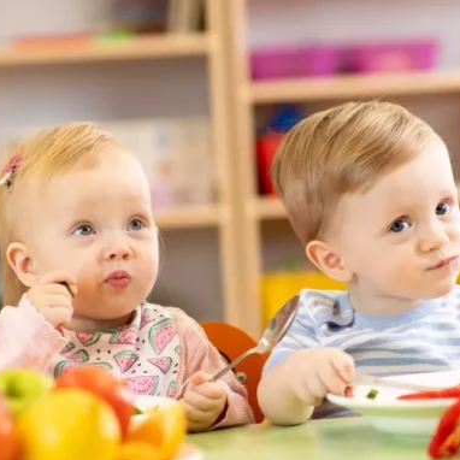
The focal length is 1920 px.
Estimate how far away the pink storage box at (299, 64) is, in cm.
360.2
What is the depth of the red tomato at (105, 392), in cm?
113.9
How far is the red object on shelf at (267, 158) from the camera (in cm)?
325.1
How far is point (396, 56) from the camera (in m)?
3.604
